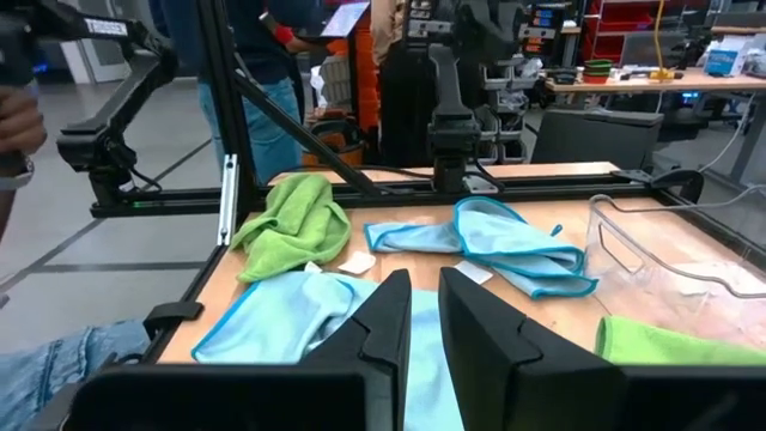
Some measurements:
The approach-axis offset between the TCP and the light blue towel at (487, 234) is 38.5 cm.
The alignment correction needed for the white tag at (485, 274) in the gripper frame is 11.9 cm right and 18.8 cm down.
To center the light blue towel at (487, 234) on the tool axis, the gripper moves 12.7 cm right and 14.7 cm down.
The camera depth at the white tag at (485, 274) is 50.0 cm.
